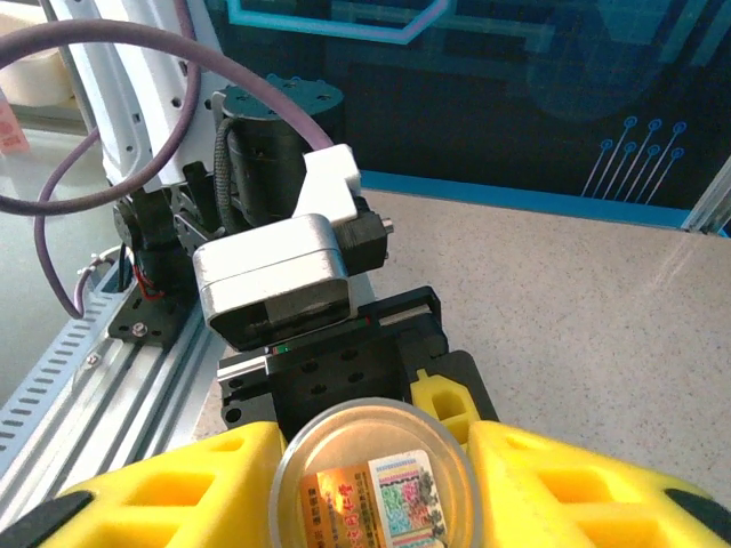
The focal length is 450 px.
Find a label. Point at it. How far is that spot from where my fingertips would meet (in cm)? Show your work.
Where the fingertips would meet: at (373, 444), depth ≈ 9.3 cm
Label: at (379, 502), depth ≈ 7.6 cm
Forward = object depth - fingertip depth = 7.6 - 9.3 = -1.7 cm
Right of the fingertips ≈ 0.1 cm
Down from the fingertips ≈ 0.4 cm
Total distance = √(forward² + right² + down²) = √((-1.7)² + 0.1² + 0.4²) = 1.7 cm
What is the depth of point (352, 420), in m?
0.08
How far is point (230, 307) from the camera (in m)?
0.12
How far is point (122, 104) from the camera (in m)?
0.35
